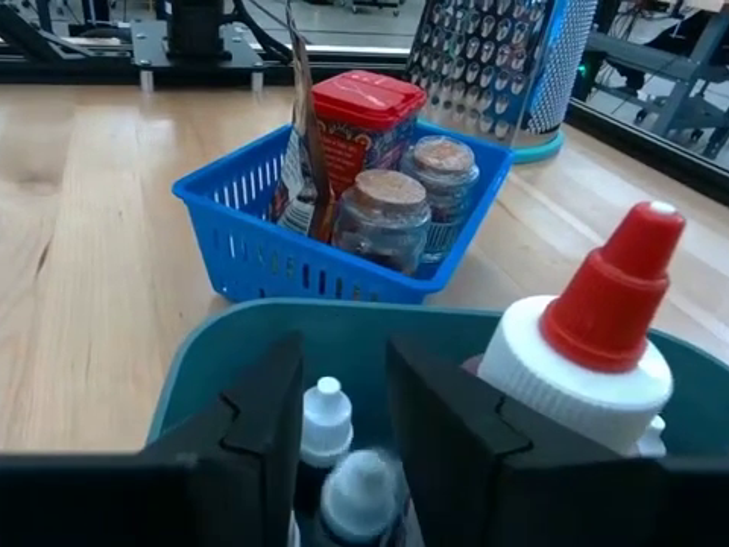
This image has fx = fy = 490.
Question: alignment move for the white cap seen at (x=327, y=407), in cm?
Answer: 0.4 left and 2.4 down

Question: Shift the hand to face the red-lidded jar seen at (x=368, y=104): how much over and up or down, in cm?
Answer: 1.8 right and 4.8 up

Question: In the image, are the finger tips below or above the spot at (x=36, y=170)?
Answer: Below

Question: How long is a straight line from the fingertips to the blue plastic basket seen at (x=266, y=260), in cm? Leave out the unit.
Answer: 9.2

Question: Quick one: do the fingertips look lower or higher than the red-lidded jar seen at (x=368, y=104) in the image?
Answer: Lower

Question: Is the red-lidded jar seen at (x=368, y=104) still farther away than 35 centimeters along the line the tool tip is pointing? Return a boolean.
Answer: False

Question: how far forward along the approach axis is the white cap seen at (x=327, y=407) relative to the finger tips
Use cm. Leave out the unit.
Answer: 1.4

